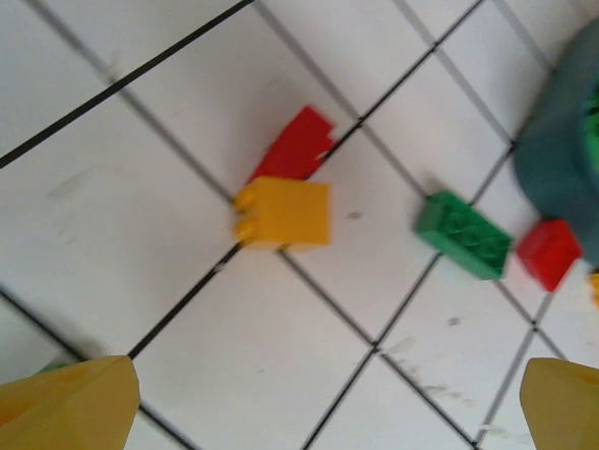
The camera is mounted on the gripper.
Seen through the back of a slide of this image, which side holds the green lego at x=448, y=223, right or left?
=> Left
To slide the yellow brick at x=286, y=212 away from the green lego at x=448, y=223, which way should I push it, left or right, from the camera's view?
=> Left
